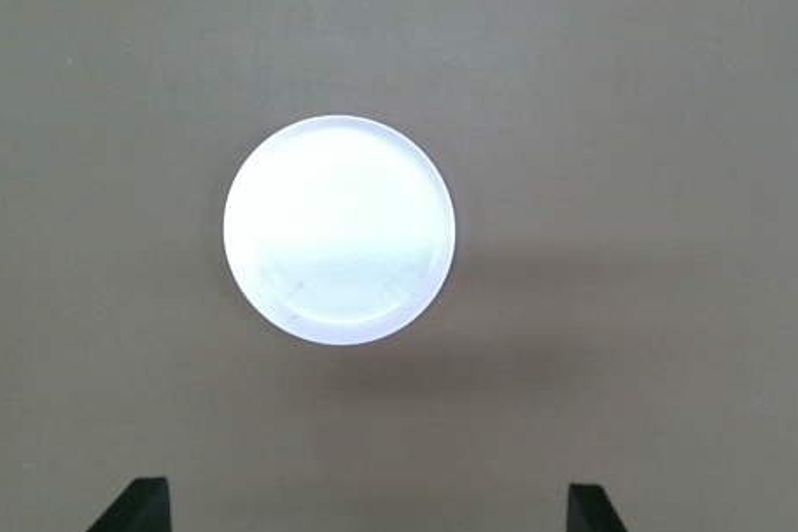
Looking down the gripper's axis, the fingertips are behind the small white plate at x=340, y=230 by 39.5 centimeters.
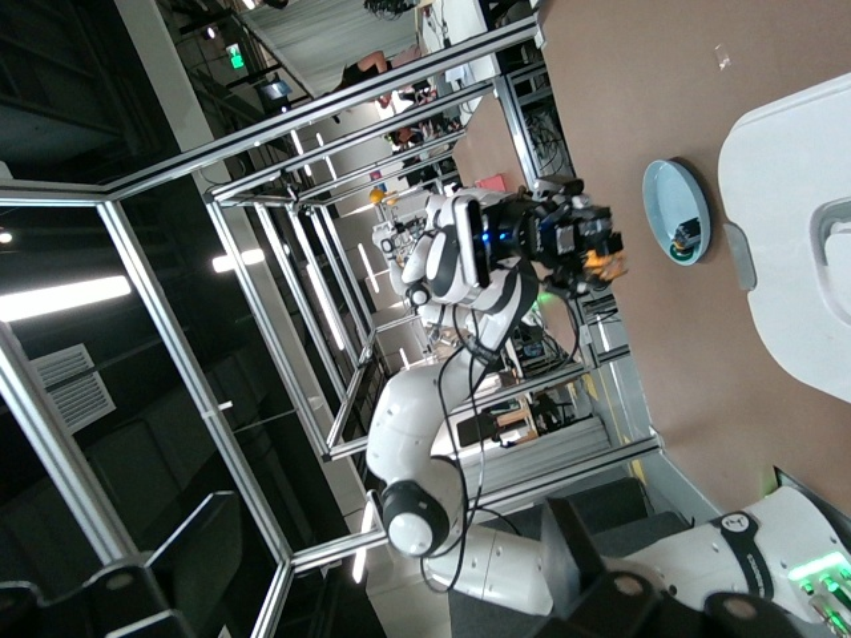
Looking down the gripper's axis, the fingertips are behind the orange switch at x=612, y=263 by 37.0 centimeters.
